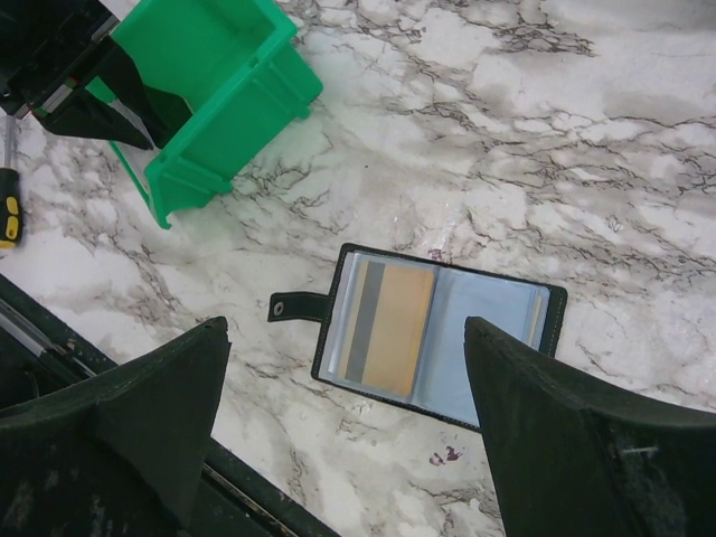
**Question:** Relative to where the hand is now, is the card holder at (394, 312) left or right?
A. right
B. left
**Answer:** A

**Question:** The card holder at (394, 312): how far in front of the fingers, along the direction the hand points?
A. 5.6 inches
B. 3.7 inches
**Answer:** B

